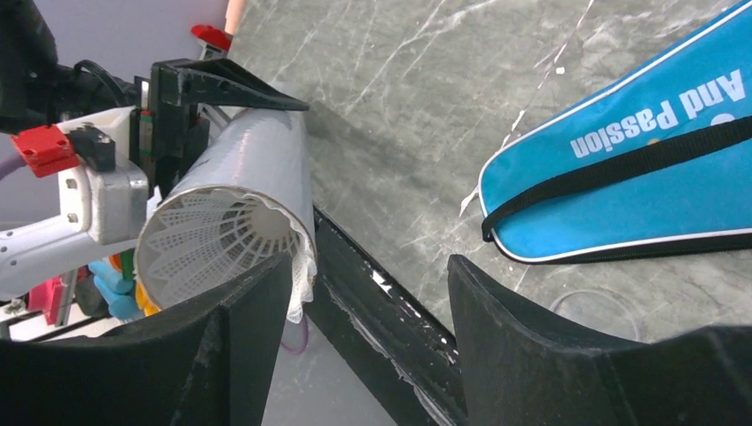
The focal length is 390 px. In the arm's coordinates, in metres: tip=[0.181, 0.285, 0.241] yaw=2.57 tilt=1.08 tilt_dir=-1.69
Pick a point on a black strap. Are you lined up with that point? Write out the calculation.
Black strap: at (695, 144)
Where the gripper would land, going straight down: (539, 243)
Offset right in the image ≈ 0.102 m
Offset up in the image ≈ 0.069 m
Image right, in the arm's axes = (cos(yaw), sin(yaw)) = (cos(2.57), sin(2.57)) = (-0.841, 0.541)
Image up, in the arm's axes = (-sin(yaw), cos(yaw)) = (-0.541, -0.841)
Move = offset right × image right + offset up × image up = 0.102 × (-0.841, 0.541) + 0.069 × (-0.541, -0.841) = (-0.123, -0.003) m
Goal = tip + move = (0.181, 0.285) + (-0.123, -0.003) = (0.058, 0.282) m
Length of the move = √((-0.123)² + (-0.003)²) = 0.123 m
Lined up (within 0.02 m)? 0.123 ≥ 0.02, so no
